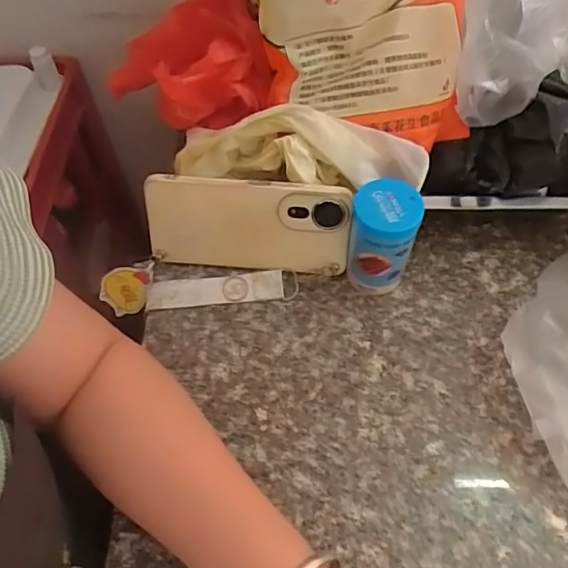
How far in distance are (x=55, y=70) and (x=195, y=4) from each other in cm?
21.7

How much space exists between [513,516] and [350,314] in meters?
0.179

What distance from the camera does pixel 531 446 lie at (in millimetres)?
369

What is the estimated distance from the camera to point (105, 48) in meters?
0.617

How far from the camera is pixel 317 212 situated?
40.7 cm

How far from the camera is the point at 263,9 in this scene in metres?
0.429

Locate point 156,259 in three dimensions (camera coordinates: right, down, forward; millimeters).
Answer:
(-108, -21, 447)

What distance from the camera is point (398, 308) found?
16.88 inches

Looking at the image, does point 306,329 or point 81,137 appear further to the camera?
point 81,137

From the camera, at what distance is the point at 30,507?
257mm

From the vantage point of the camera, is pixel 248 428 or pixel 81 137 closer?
pixel 248 428

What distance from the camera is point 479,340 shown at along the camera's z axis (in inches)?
16.27

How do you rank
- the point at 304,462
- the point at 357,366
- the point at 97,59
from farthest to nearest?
the point at 97,59, the point at 357,366, the point at 304,462

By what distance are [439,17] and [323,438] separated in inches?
12.53

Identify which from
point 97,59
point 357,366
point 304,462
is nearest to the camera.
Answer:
point 304,462

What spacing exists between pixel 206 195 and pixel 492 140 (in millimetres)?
233

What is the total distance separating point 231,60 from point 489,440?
0.349 m

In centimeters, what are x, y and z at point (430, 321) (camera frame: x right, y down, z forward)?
(11.7, 3.0, 42.4)

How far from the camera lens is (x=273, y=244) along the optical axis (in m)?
0.433

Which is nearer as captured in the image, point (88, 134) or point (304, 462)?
point (304, 462)

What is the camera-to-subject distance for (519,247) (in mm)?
460

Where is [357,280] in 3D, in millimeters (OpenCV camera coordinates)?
(60, -3, 434)

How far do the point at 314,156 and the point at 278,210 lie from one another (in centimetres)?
5.0
